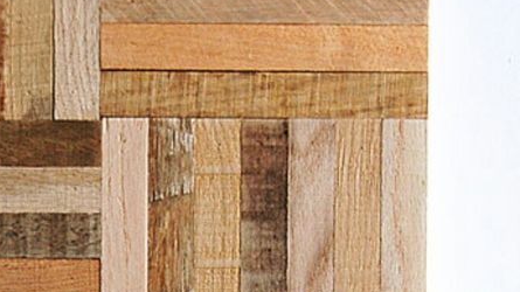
The range from the camera to the orange-toned wood plank at (264, 48) is 38 inches.
Measured along its longest side, the orange-toned wood plank at (264, 48) is about 6 inches.
